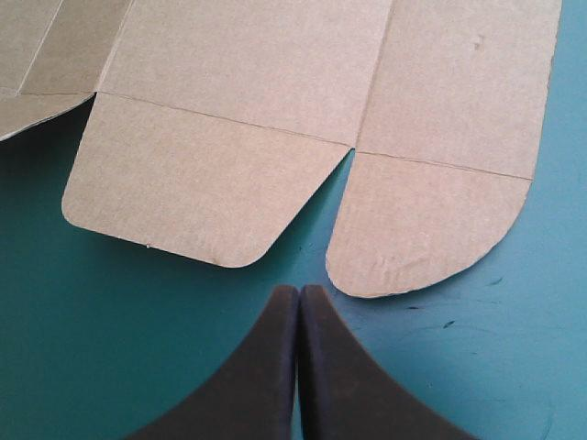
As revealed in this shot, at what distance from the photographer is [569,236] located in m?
0.233

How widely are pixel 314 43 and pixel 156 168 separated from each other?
0.134 m

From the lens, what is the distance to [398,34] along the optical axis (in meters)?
0.293

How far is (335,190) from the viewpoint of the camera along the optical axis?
271 mm

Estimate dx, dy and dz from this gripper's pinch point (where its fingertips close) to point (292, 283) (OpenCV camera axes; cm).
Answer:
(-0.2, 1.7, 14.0)

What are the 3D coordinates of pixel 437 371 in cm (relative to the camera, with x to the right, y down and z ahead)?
(7.3, 8.7, 22.9)

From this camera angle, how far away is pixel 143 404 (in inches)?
10.29

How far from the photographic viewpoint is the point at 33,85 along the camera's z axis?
0.362 meters

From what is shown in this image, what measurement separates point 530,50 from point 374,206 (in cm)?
13.0

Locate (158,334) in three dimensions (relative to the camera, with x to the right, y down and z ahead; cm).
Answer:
(-8.0, 8.1, 27.3)

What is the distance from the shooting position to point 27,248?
1.037 ft

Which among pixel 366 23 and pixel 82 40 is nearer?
pixel 366 23

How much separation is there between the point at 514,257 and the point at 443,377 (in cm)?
7.1

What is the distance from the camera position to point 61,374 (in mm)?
280

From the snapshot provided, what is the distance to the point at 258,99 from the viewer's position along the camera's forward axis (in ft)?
0.992

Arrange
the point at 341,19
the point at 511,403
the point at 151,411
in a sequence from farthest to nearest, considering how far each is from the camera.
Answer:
1. the point at 341,19
2. the point at 151,411
3. the point at 511,403

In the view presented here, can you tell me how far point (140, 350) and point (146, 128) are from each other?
13.9 centimetres

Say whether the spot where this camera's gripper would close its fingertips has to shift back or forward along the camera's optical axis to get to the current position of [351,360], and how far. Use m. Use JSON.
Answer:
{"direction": "back", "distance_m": 0.040}

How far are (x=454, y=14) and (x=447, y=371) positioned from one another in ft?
0.697

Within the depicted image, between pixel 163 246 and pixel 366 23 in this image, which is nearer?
pixel 163 246

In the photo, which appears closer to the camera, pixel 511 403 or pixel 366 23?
pixel 511 403

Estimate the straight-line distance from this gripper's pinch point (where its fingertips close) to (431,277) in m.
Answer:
0.132

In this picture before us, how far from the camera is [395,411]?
6.7 centimetres

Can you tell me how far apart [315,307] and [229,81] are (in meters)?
0.237

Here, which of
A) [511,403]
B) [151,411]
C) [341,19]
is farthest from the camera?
[341,19]

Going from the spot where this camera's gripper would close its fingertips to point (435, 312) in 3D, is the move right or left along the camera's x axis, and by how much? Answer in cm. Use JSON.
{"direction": "right", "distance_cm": 7.3}

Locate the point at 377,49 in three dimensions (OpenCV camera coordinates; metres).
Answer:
(0.055, -0.097, 0.294)
